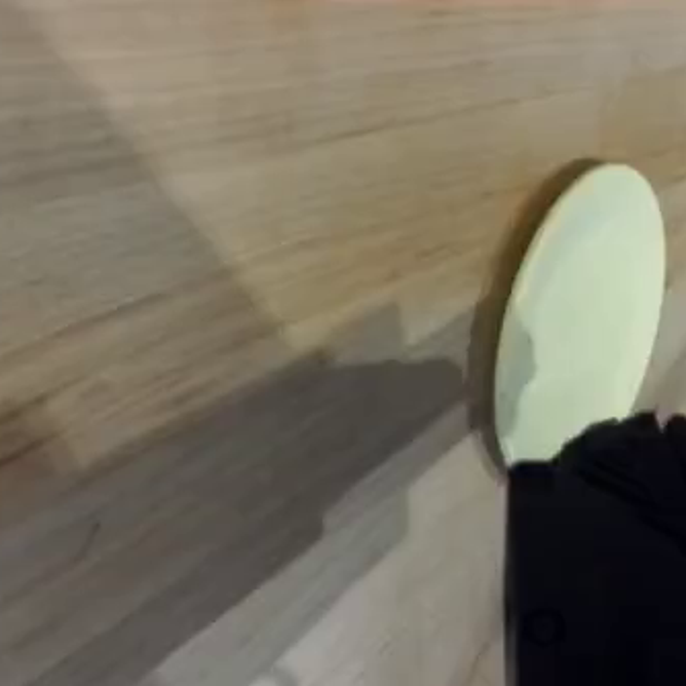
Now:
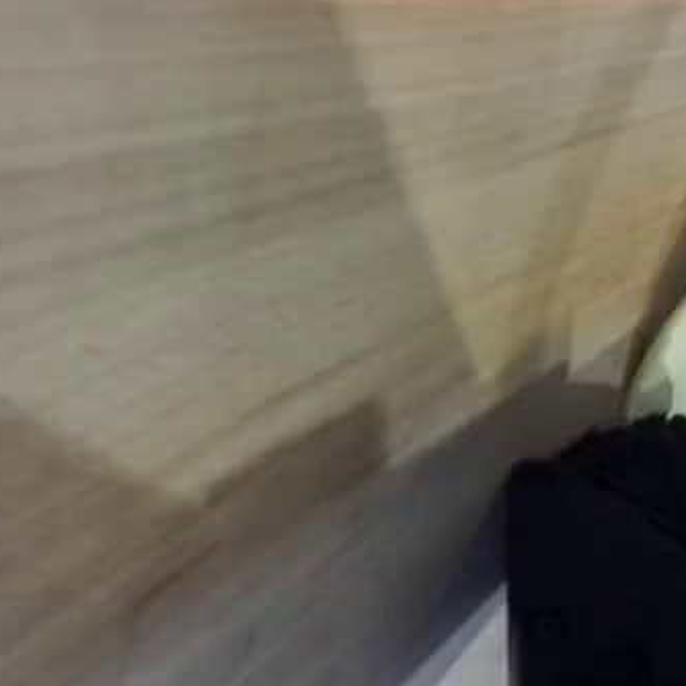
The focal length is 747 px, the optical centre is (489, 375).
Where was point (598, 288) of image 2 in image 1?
[424, 260]
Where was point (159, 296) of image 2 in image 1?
out of view
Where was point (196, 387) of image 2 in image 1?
[5, 306]
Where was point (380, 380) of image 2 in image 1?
[189, 319]
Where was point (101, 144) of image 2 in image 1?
out of view
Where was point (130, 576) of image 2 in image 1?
out of view
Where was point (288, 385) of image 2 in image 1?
[93, 313]
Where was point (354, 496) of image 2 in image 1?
[182, 416]
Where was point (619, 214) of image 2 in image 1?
[430, 196]
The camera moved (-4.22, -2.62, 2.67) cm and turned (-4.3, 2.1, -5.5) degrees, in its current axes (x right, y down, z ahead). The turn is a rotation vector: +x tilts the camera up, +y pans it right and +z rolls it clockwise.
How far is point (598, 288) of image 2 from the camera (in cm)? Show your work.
Same point in image 1: (424, 260)
Lens distortion: small
Corrected for the turn = (424, 260) rotated by (4.3, -2.1, 5.5) degrees = (409, 194)
Shift in x = 409 - 598 = -189 px
Pixels from centre = 409 - 489 = -80 px
Depth = (focal length * move right - pixels from centre * move ahead) / shift = (747 * (-4.22) - (-80) * 2.67) / (-189) = (-3152.34 - (-213.6)) / (-189) = -2938.74 / (-189) = 15.5 cm
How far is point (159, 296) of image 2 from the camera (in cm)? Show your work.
Same point in image 1: out of view, so can't triangulate
Depth: about 7.0 cm
